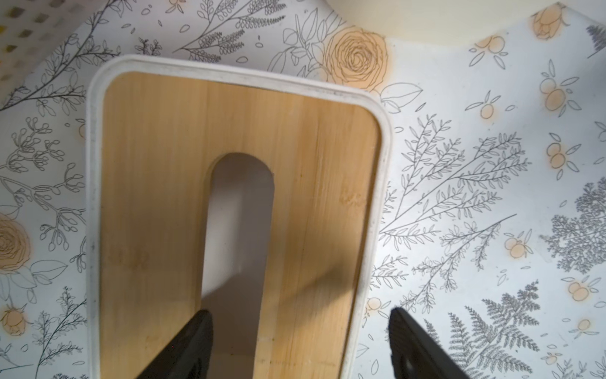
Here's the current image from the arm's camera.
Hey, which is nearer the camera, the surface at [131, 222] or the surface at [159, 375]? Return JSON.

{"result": "surface at [159, 375]"}

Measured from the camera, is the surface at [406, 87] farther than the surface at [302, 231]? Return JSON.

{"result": true}

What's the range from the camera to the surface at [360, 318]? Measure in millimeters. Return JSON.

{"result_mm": 119}

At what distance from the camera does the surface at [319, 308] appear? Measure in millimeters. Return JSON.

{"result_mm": 118}

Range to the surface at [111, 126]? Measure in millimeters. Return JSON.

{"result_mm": 98}

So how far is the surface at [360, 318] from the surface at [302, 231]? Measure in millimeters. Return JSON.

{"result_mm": 48}

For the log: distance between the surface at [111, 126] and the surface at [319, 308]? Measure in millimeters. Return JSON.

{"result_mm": 115}

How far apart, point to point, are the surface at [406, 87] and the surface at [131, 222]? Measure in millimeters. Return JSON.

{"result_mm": 163}

